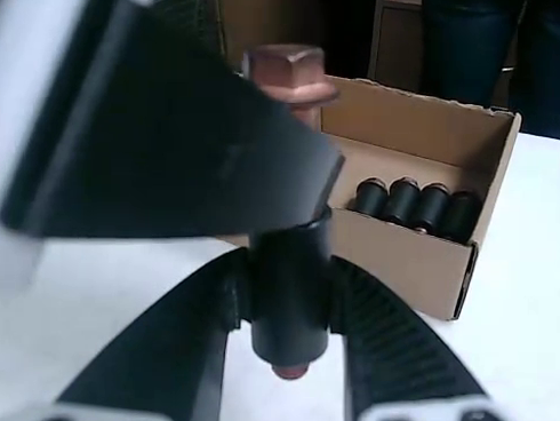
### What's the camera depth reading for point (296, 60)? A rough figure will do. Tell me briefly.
The camera sees point (296, 60) at a depth of 4 inches.

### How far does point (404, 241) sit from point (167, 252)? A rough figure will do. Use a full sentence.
Point (404, 241) lies at a distance from point (167, 252) of about 6 inches.

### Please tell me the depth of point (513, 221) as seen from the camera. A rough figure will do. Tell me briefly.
The depth of point (513, 221) is 13 inches.

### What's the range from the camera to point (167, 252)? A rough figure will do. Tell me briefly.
The distance from the camera to point (167, 252) is 12 inches.

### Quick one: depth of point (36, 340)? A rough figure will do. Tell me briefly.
The photo places point (36, 340) at a depth of 10 inches.

